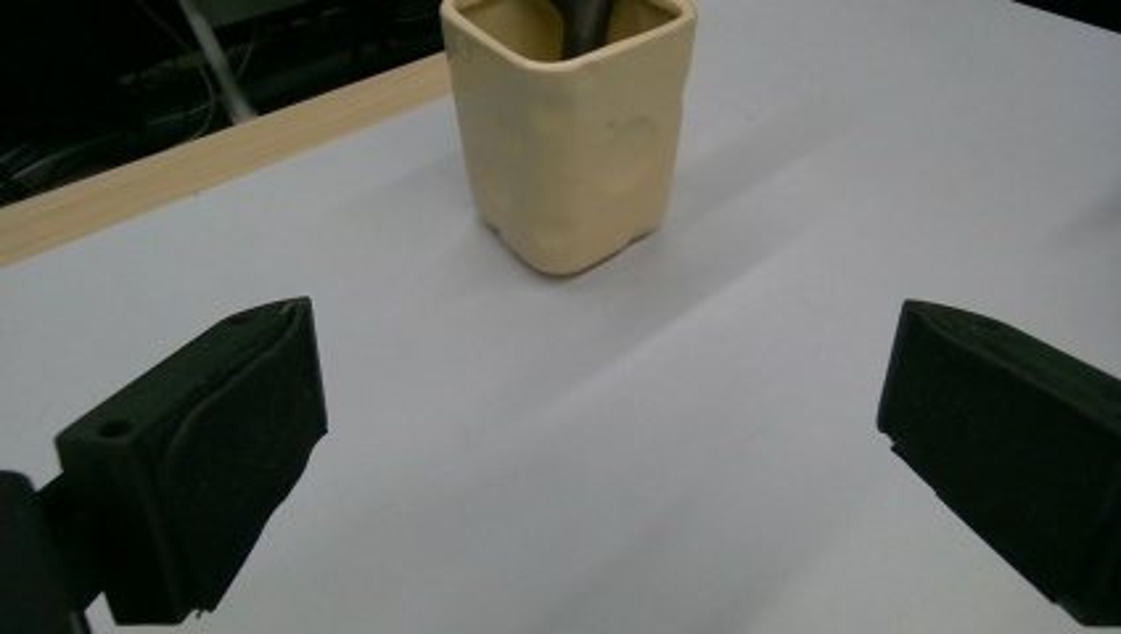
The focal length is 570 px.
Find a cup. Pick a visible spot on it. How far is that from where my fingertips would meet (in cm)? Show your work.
Where the fingertips would meet: at (612, 350), depth ~ 11.2 cm
Cup: at (575, 136), depth ~ 21.2 cm
Forward = object depth - fingertip depth = 21.2 - 11.2 = 10.0 cm
Right of the fingertips ~ -0.4 cm
Down from the fingertips ~ -7.3 cm
Total distance = sqrt(forward**2 + right**2 + down**2) = sqrt(10.0**2 + (-0.4)**2 + (-7.3)**2) = 12.4 cm
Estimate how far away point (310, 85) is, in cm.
157.5
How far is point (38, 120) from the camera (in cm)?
128.1
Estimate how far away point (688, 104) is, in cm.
37.6
